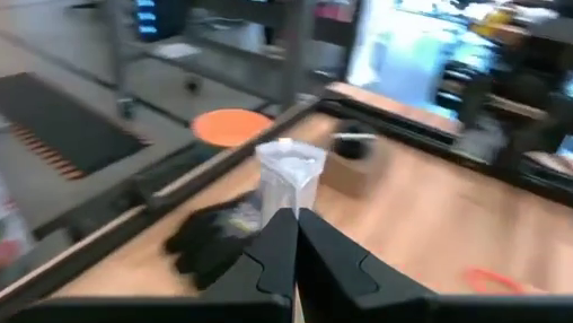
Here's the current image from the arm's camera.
Input: Between point x=69, y=18 and point x=18, y=260, what's the distance (mm)? Answer in JSON.
Output: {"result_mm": 3658}
Input: How far does the camera sit from point x=188, y=203 (mm)? Answer in JSON.
Output: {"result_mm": 516}
Input: Does point x=31, y=141 fall at a range of less than 4100 mm from the camera? Answer in JSON.
Output: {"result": true}
Input: From where this photo was taken, how far away is point x=69, y=18 (mm)? Answer in JSON.
Output: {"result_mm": 3862}
Input: distance point x=225, y=123 and point x=179, y=129
Answer in mm. Answer in JSON.
Output: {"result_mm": 1491}
Input: What's the camera-distance offset of point x=18, y=260 beyond point x=225, y=123 (mm)? Answer in JSON.
Output: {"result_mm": 296}
Input: Point x=179, y=129 and point x=444, y=285: which of them is farther from the lens? Answer in JSON.
Output: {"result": "point x=179, y=129"}
Input: Please determine how far apart point x=31, y=141 and point x=188, y=203 are. Answer in mm. Answer in JSON.
Output: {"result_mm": 1929}
